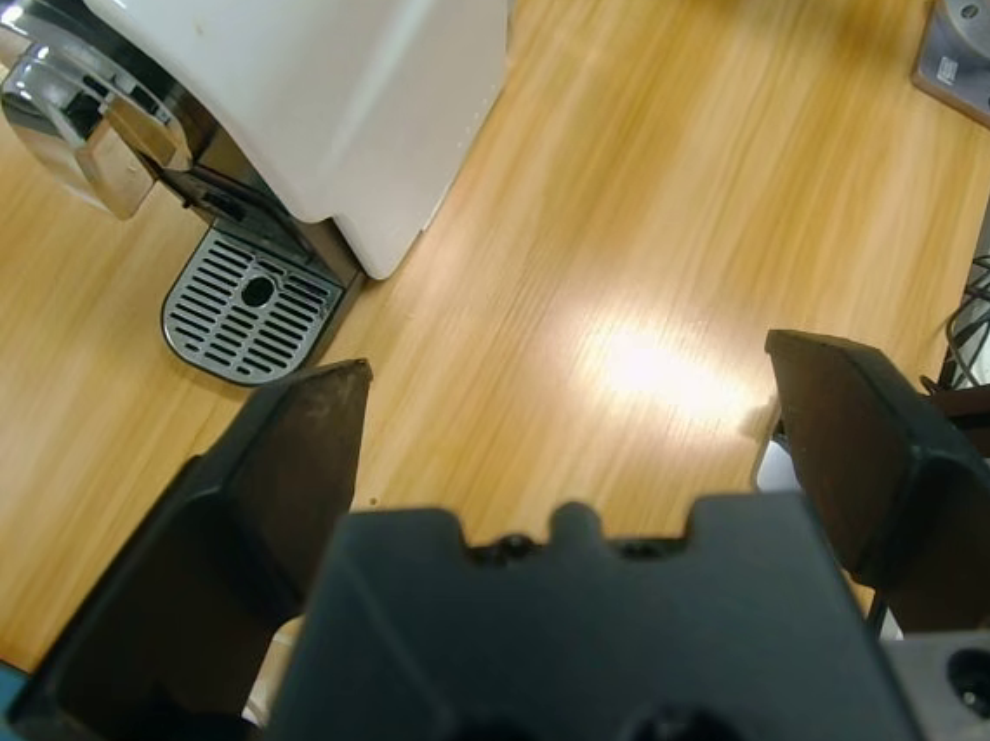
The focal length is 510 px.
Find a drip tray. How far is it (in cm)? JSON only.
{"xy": [245, 314], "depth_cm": 29.5}
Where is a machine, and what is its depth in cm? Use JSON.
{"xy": [306, 92], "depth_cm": 18.0}
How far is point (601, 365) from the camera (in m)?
0.349
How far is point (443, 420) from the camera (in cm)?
32.8
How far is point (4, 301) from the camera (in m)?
0.300
